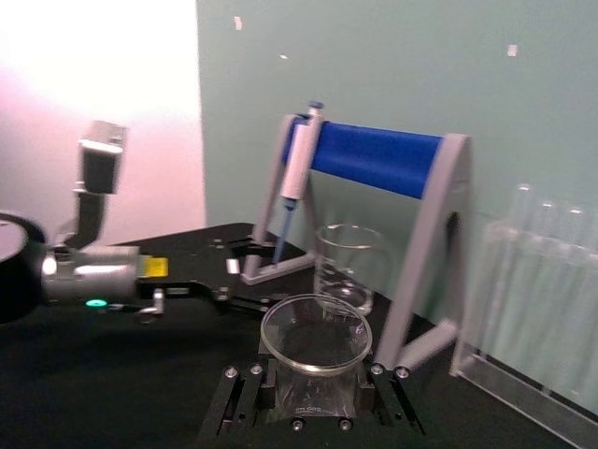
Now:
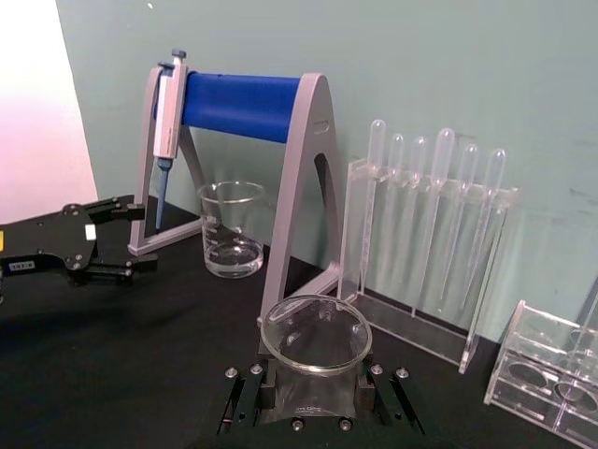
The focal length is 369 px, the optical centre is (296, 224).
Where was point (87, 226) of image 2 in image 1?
[229, 260]
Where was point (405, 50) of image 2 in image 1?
[559, 112]
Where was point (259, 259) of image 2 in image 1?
[368, 305]
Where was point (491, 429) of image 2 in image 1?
out of view
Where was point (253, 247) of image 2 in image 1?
[362, 292]
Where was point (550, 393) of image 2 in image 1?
out of view
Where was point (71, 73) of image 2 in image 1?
[201, 111]
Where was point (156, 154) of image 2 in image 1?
[283, 195]
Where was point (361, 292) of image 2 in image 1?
[480, 357]
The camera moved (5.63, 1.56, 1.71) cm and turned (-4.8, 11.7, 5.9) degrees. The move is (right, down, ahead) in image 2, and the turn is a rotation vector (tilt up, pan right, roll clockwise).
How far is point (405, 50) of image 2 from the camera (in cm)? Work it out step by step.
Match in image 1: (559, 112)
Lens distortion: small
Corrected for the turn = (559, 112) rotated by (4.8, -11.7, -5.9) degrees = (452, 71)
Shift in x = 452 − 405 = 47 px
Pixels from centre = 452 − 296 = 156 px
Depth = (focal length × move right − pixels from centre × move ahead) ÷ shift = (369 × 5.63 − 156 × 1.71) ÷ 47 = (2077.47 − 266.76) ÷ 47 = 1810.71 ÷ 47 = 38.5 cm
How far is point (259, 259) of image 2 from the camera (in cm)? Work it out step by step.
Match in image 1: (368, 305)
Lens distortion: small
Corrected for the turn = (368, 305) rotated by (4.8, -11.7, -5.9) degrees = (297, 268)
Shift in x = 297 − 259 = 38 px
Pixels from centre = 297 − 296 = 1 px
Depth = (focal length × move right − pixels from centre × move ahead) ÷ shift = (369 × 5.63 − 1 × 1.71) ÷ 38 = (2077.47 − 1.71) ÷ 38 = 2075.76 ÷ 38 = 54.6 cm
